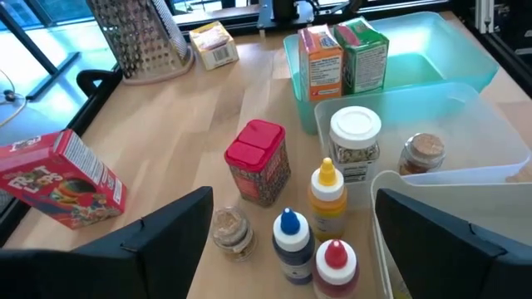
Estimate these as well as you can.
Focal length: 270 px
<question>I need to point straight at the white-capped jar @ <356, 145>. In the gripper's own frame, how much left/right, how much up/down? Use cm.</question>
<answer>Right: 7 cm; down: 2 cm.</answer>
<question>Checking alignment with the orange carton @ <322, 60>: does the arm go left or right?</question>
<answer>Right.</answer>
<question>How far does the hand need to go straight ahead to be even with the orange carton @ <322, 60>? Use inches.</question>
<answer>~9 in.</answer>
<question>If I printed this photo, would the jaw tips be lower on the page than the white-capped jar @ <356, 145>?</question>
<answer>Yes.</answer>
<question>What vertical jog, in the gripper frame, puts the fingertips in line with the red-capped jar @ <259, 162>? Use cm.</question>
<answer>Down: 5 cm.</answer>
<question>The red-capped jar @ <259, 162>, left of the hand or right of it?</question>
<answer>Left.</answer>
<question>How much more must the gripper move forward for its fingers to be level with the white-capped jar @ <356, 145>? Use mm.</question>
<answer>~133 mm.</answer>
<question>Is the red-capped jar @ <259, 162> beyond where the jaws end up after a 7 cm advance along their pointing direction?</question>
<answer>Yes.</answer>
